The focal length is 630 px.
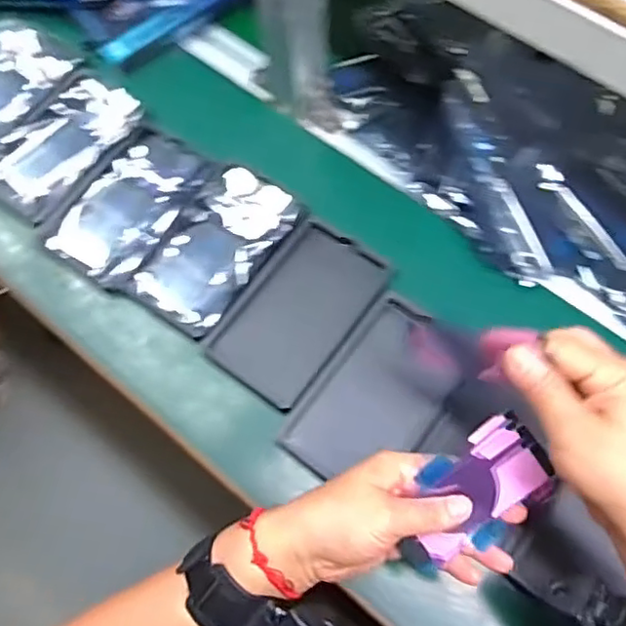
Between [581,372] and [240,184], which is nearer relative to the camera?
[581,372]

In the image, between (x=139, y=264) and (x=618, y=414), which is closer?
(x=618, y=414)

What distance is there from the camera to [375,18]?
1.930ft

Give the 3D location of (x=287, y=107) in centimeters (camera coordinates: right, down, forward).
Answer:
(-2.5, -19.9, 60.5)

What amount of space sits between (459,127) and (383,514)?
340 millimetres

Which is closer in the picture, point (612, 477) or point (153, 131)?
point (612, 477)

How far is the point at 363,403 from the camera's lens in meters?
0.535

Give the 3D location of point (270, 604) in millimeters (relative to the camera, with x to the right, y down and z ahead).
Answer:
(-26, 179, 385)

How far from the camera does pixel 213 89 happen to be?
0.677 m

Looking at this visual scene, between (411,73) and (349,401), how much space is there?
31.8cm

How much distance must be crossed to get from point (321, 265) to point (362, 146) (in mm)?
137

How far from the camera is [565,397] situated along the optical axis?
344mm

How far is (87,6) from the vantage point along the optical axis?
2.110ft

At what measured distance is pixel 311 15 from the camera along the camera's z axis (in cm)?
52.0

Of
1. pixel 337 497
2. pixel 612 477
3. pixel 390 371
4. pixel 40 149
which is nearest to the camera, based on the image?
pixel 612 477

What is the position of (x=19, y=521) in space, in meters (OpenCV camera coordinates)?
(-0.606, 0.429, 1.278)

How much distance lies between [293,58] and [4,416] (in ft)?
3.263

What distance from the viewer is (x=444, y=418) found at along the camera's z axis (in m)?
0.489

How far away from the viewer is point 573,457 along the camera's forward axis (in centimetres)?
33.9

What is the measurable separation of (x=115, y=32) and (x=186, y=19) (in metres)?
0.075

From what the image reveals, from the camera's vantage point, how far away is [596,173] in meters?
0.556

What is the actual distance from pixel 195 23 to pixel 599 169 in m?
0.426

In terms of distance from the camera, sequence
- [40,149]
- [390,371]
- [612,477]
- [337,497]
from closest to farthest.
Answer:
[612,477] → [337,497] → [390,371] → [40,149]
